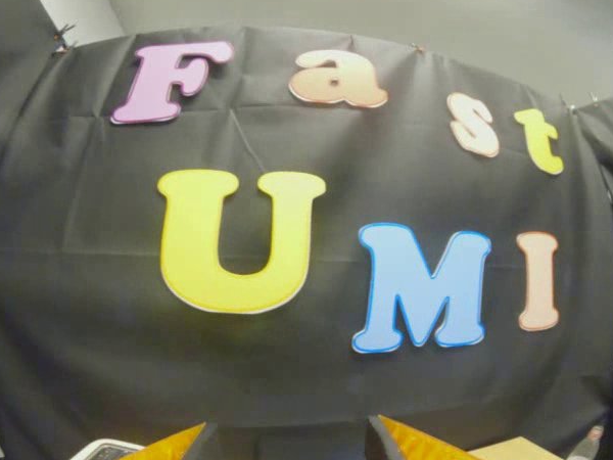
What depth does the camera see point (389,200) at? -> 73.3 cm
How far off is point (104,413) from whoever took this picture? -> 52.7 cm
Let me know the depth of point (81,399). -> 52.1 cm
Find the depth of point (76,302). -> 56.0 cm
Work out how far point (319,415) is from the camera's viewpoint. -> 60.9 cm
What's the depth to point (164,301)? -> 59.7 cm
Looking at this photo, what's the depth of point (105,372)? -> 54.5 cm
What's the straight distance from point (81,399) over to point (164,301)? -> 36.4 cm
